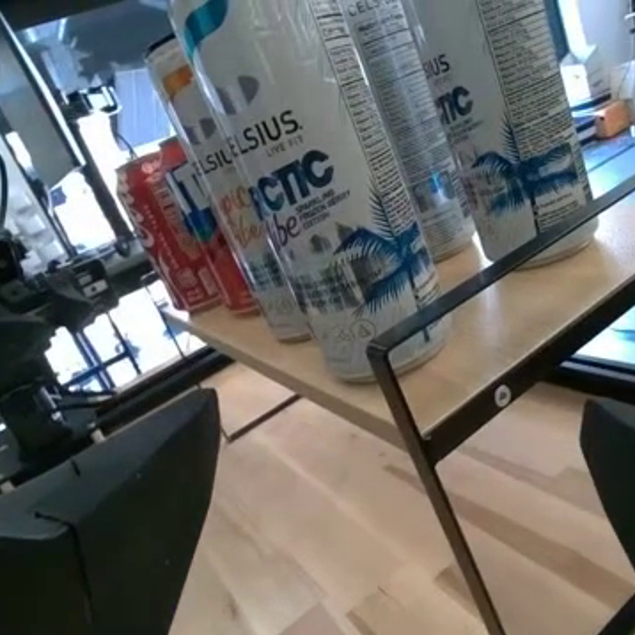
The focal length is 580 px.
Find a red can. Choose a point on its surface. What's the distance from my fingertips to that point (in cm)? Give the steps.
Where the fingertips would meet: at (413, 419), depth ≈ 10.9 cm
Red can: at (174, 249), depth ≈ 45.3 cm
Forward = object depth − fingertip depth = 45.3 − 10.9 = 34.4 cm
Right of the fingertips ≈ -15.5 cm
Down from the fingertips ≈ -7.6 cm
Distance = √(forward² + right² + down²) = √(34.4² + (-15.5)² + (-7.6)²) = 38.5 cm
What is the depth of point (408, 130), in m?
0.31
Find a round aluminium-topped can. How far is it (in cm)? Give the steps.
Pixel: (485, 43)
Opposite edges: (447, 131), (564, 95)
Apparent size = √((564 − 447)² + (131 − 95)²) = 122 px
Physical size ≈ 5.9 cm
Depth = focal length × physical size ÷ apparent size = 580 × 5.9 ÷ 122 = 28.0 cm
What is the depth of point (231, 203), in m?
0.30
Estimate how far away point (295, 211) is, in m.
0.22
